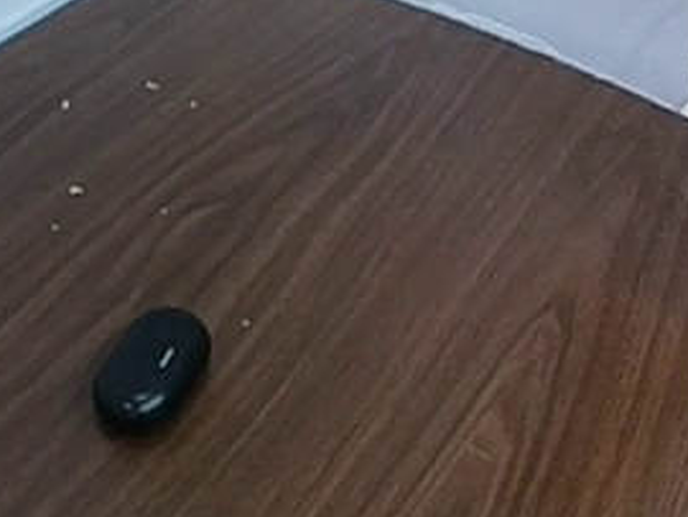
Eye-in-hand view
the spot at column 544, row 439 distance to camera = 38.3 centimetres
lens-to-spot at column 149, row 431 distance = 35.1 centimetres
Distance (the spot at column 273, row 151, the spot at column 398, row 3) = 22.6 centimetres
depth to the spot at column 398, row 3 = 66.5 centimetres
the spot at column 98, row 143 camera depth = 49.9 centimetres
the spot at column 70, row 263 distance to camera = 42.6 centimetres
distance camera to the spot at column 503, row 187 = 51.1 centimetres
